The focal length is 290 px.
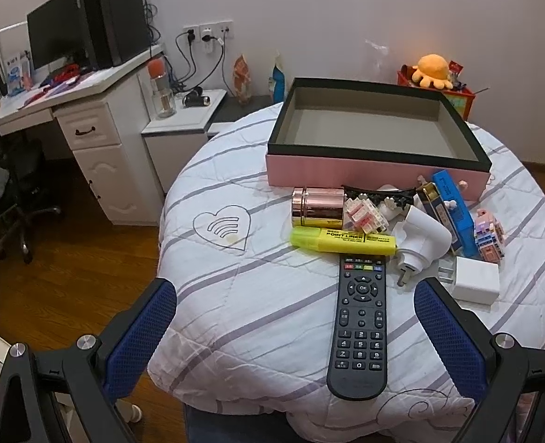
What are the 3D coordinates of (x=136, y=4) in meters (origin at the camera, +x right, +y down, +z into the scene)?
(-0.629, -0.928, 0.889)

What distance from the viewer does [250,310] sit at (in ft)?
0.804

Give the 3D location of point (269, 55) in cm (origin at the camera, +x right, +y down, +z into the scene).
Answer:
(-2.2, -76.1, 116.7)

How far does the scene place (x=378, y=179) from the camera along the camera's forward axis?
0.320 meters

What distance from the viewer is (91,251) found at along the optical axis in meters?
1.247

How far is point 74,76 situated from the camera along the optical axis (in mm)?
940

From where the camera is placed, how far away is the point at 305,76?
1.222 metres

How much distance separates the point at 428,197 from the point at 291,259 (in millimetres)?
150

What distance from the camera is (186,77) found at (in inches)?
50.08

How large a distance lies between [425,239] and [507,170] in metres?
0.276

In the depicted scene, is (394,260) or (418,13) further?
(418,13)

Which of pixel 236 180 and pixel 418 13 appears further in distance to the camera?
pixel 418 13

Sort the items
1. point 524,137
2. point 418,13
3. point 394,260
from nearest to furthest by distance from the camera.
point 394,260 → point 418,13 → point 524,137

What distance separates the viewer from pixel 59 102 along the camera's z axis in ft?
2.700

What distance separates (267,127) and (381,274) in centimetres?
31.4

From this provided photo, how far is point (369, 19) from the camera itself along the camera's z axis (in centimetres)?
98.0

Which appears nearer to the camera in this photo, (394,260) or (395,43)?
(394,260)

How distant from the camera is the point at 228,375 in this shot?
0.231 meters

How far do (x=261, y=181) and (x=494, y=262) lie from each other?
0.297 m

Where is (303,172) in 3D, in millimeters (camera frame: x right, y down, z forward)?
(37, -58, 337)

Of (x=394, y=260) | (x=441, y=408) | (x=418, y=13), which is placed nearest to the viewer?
(x=441, y=408)

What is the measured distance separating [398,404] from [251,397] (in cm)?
13.3

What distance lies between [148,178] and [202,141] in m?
0.321
